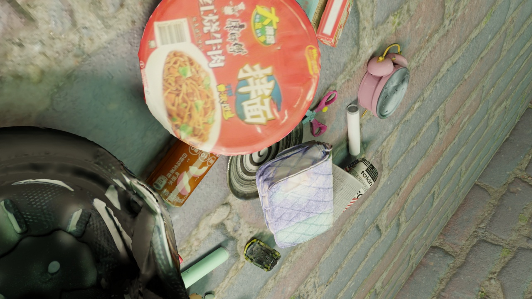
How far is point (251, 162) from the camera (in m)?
0.630
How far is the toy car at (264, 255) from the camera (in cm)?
78.8
